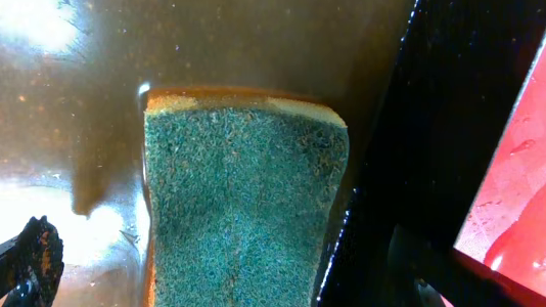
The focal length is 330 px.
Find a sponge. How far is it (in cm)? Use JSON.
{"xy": [246, 146], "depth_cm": 9.7}
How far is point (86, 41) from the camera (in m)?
0.096
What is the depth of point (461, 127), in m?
0.084
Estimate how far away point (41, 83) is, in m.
0.098
